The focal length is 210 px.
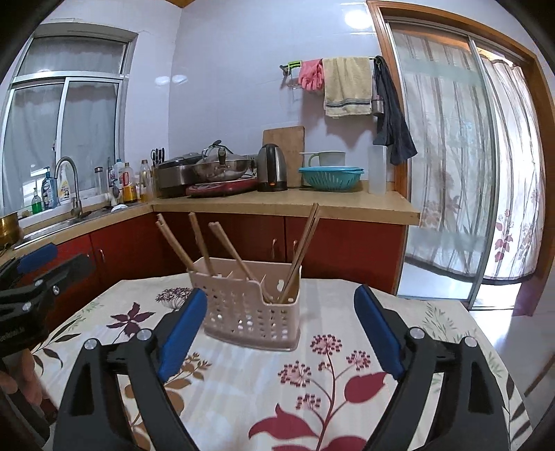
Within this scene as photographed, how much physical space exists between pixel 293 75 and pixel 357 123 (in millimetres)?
472

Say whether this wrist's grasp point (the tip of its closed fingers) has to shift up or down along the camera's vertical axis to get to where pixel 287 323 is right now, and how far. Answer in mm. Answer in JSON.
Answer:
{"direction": "down", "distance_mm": 101}

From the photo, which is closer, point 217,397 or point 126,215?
point 217,397

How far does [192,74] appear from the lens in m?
1.253

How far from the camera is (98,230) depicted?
663 millimetres

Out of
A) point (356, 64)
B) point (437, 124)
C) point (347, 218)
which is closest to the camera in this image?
point (347, 218)

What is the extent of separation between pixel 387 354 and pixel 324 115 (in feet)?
3.903

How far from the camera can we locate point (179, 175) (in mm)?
1052

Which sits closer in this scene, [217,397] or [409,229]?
[217,397]

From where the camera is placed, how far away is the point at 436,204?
41.22 inches

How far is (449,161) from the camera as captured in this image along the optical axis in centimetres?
93.5

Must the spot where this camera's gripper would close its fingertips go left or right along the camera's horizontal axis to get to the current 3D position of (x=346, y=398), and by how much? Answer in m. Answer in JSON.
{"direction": "right", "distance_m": 0.092}

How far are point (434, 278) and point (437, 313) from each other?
1057mm

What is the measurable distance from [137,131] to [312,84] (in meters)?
1.305

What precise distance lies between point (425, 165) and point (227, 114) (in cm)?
130.9

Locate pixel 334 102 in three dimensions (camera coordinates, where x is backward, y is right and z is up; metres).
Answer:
(-0.912, 0.278, 0.674)

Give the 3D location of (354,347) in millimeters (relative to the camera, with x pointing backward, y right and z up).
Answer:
(-320, 132, -199)

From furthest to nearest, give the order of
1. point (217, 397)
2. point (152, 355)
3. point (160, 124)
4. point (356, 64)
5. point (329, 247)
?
point (160, 124) → point (356, 64) → point (329, 247) → point (217, 397) → point (152, 355)

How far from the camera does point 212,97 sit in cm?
124.7

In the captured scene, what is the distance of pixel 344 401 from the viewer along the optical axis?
0.217 metres

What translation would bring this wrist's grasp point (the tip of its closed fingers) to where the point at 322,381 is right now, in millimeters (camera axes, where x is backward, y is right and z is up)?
(-130, 63, -185)

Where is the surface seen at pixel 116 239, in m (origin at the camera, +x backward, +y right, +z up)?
(-0.751, -0.735, -0.026)

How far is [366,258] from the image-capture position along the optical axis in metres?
0.596

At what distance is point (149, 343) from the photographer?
65 mm

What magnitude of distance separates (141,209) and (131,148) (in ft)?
2.501

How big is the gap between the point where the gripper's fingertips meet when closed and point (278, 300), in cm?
20.7

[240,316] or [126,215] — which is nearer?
[240,316]
